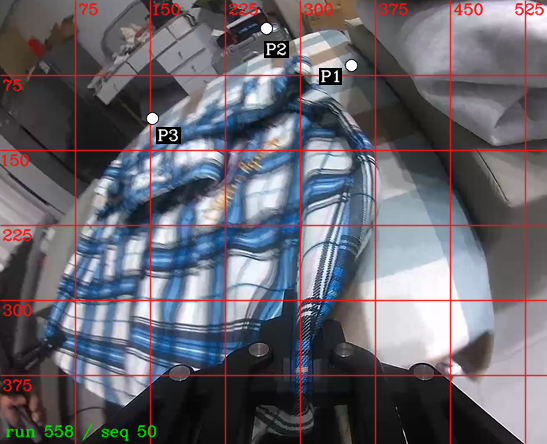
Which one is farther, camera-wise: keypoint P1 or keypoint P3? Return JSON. {"value": "keypoint P3"}
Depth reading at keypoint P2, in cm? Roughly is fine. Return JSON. {"value_cm": 113}
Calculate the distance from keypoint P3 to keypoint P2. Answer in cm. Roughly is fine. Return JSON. {"value_cm": 117}
